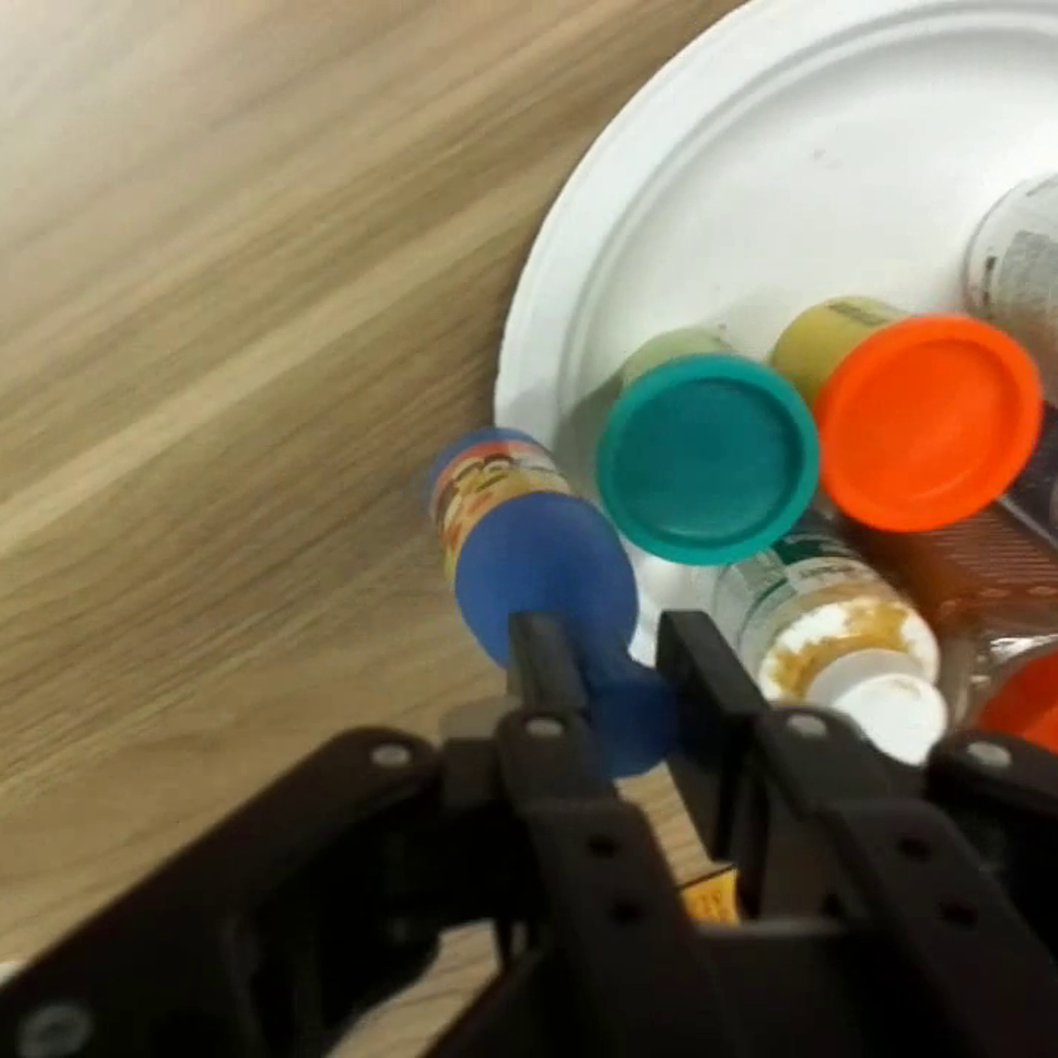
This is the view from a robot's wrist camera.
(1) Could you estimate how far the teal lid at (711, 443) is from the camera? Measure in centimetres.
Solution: 25.1
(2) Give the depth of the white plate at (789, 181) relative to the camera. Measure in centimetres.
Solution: 27.5
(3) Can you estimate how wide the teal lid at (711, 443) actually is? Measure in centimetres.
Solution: 5.0
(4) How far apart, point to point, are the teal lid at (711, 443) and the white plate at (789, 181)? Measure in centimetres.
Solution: 7.8
